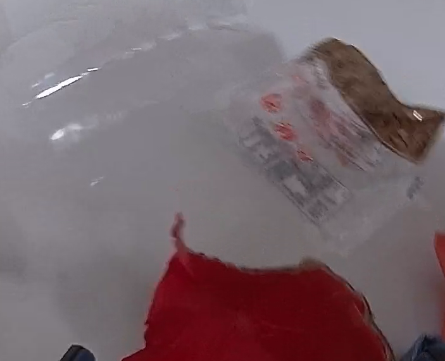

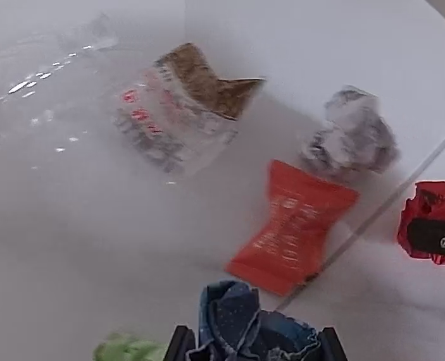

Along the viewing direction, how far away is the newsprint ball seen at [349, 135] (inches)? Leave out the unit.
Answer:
8.3
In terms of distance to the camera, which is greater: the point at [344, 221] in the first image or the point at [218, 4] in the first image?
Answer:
point at [218, 4] in the first image
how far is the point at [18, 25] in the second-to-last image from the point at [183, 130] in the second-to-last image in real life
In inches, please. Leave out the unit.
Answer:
7.3
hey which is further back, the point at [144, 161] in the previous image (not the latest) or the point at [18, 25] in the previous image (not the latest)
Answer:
point at [18, 25] in the previous image (not the latest)
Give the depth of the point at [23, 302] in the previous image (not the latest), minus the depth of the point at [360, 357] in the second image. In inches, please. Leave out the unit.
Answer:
-1.5
